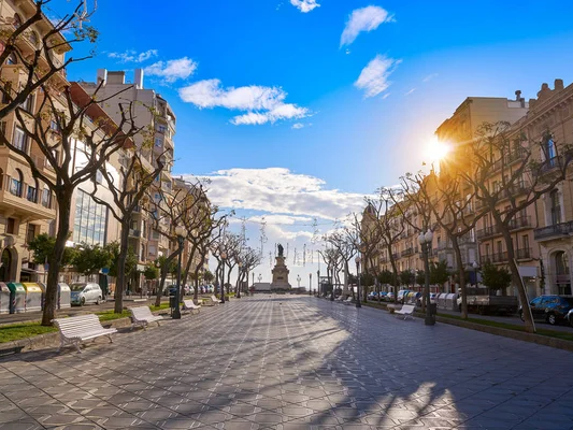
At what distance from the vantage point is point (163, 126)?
6677cm

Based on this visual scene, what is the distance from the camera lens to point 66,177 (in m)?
13.7

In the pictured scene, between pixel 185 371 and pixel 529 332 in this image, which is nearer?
pixel 185 371

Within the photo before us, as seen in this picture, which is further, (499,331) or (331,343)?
(499,331)

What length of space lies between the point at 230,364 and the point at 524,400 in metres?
5.03

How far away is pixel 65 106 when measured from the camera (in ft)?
110

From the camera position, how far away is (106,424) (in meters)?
5.04

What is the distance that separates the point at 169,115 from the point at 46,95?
2354 inches

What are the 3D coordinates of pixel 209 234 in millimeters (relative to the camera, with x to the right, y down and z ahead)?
(-5801, 1490, 34492)

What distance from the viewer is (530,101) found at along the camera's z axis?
38.3m

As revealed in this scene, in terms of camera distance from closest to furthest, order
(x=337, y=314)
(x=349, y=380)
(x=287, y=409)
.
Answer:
(x=287, y=409), (x=349, y=380), (x=337, y=314)

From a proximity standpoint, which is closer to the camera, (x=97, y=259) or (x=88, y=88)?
(x=97, y=259)

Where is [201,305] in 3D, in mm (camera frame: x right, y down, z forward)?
(-6295, 6724, 34104)

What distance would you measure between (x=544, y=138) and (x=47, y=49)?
3155 centimetres

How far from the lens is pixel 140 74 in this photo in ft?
216

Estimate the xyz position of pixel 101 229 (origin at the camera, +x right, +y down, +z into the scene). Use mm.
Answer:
(-18774, 1476, 46518)

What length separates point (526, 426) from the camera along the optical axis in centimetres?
529

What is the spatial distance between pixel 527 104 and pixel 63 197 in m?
50.6

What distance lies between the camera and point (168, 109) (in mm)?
69828

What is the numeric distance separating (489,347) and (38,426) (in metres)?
11.4

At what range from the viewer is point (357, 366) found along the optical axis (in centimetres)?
915

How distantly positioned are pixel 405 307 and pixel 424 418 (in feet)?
61.2

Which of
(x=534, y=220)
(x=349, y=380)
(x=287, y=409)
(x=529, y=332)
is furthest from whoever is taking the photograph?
(x=534, y=220)
